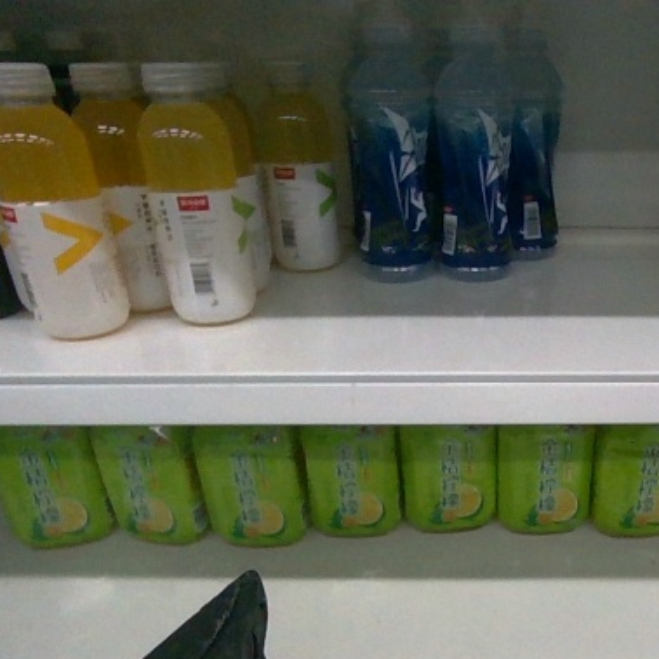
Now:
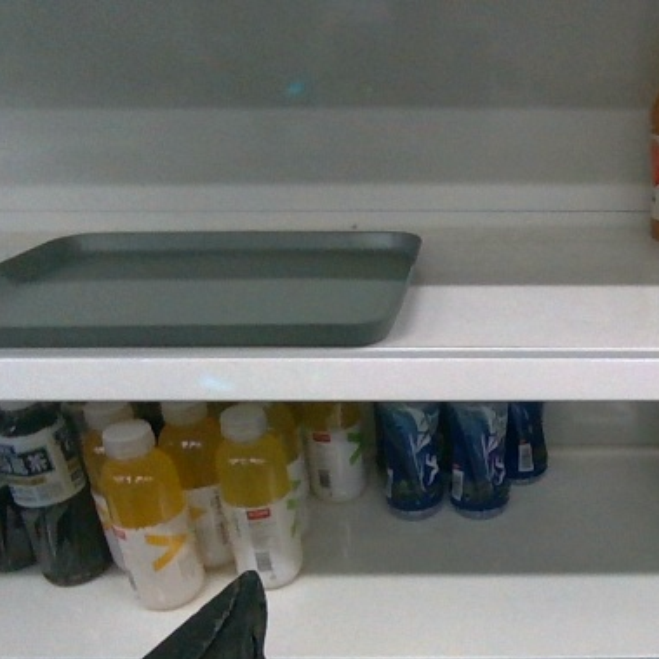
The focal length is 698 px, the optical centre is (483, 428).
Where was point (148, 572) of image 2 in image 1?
[49, 274]
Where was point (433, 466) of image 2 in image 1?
[420, 209]
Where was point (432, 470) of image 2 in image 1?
[418, 213]
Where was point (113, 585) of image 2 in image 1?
[17, 325]
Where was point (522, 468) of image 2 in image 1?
[527, 235]
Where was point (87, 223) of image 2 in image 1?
out of view
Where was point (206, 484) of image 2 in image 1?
[130, 182]
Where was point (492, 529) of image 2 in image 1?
[493, 287]
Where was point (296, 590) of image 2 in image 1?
[246, 326]
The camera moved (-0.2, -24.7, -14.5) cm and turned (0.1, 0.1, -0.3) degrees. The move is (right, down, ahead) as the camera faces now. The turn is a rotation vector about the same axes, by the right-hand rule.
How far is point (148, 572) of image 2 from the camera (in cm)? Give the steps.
Same point in image 1: (49, 274)
Lens distortion: small
With the camera's turn undone = (49, 274) rotated by (-0.1, -0.1, 0.3) degrees = (48, 273)
Parallax in y = 273 - 572 = -299 px
Pixels from centre = 273 - 428 = -155 px
Depth = (focal length × move down - pixels from centre × move ahead) / parallax = (698 × (-24.7) - (-155) × (-14.5)) / (-299) = (-17240.6 - 2247.5) / (-299) = -19488.1 / (-299) = 65.2 cm
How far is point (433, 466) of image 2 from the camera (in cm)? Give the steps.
Same point in image 1: (420, 209)
Lens distortion: small
With the camera's turn undone = (420, 209) rotated by (-0.1, -0.1, 0.3) degrees = (420, 210)
Parallax in y = 210 - 466 = -256 px
Pixels from centre = 210 - 428 = -218 px
Depth = (focal length × move down - pixels from centre × move ahead) / parallax = (698 × (-24.7) - (-218) × (-14.5)) / (-256) = (-17240.6 - 3161) / (-256) = -20401.6 / (-256) = 79.7 cm
